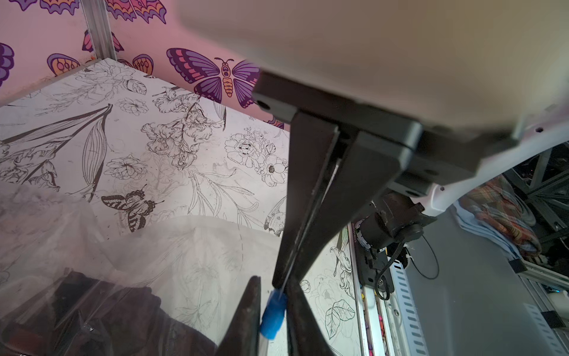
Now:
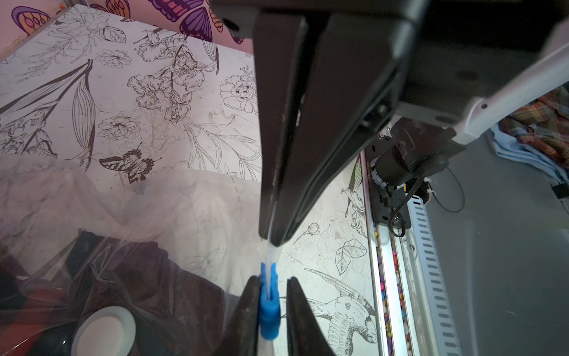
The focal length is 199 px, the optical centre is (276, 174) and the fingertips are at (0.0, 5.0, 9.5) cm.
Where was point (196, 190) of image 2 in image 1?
[194, 236]
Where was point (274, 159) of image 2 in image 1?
[299, 221]
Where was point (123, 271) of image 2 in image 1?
[110, 320]
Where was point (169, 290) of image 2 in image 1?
[158, 344]
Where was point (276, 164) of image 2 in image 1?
[300, 226]
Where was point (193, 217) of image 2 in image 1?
[188, 264]
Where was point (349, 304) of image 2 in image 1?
out of view
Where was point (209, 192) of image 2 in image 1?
[207, 239]
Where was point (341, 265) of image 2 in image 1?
[331, 328]
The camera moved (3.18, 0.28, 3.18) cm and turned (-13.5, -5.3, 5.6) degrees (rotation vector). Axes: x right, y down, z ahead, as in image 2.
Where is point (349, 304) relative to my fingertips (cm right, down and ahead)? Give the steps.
Match in image 1: out of view, so can't triangulate
Estimated depth: about 29.1 cm
Right of the camera: about 10.7 cm
Down from the camera: about 17.8 cm
Offset = (right, down, depth) - fingertips = (10.7, 17.8, 29.1) - (0.0, 5.0, 9.5) = (10.7, 12.8, 19.6) cm
Would closing now pinch that exact spot? no
